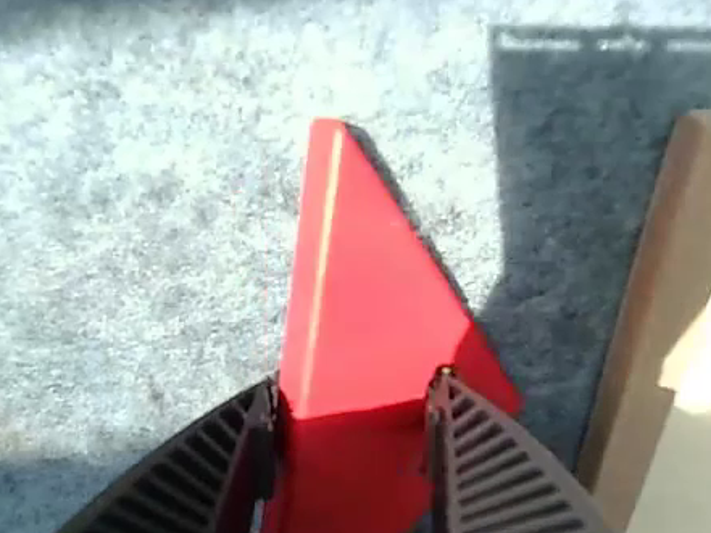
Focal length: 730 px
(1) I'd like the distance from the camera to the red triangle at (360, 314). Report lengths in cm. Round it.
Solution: Around 13 cm
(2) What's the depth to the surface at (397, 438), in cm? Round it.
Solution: Around 14 cm
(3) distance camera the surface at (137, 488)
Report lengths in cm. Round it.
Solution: Around 10 cm
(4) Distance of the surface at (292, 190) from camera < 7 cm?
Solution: Nope
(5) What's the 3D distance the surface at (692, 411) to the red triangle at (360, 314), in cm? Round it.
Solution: Around 7 cm
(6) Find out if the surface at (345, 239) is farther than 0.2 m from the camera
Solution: Nope
